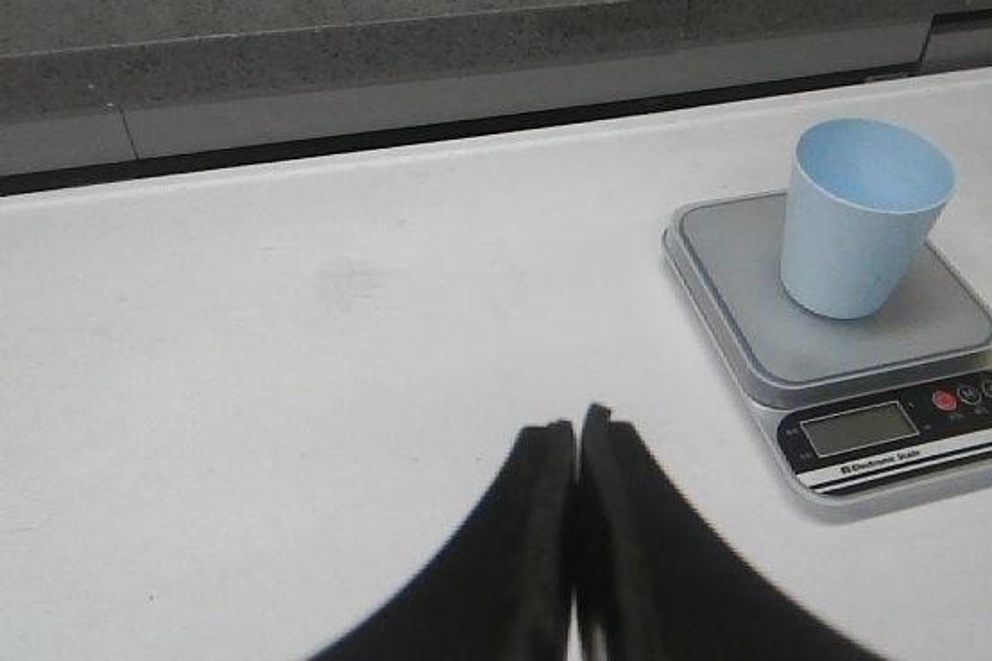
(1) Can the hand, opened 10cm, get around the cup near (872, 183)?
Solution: Yes
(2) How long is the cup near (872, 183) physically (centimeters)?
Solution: I'd guess 10.0cm.
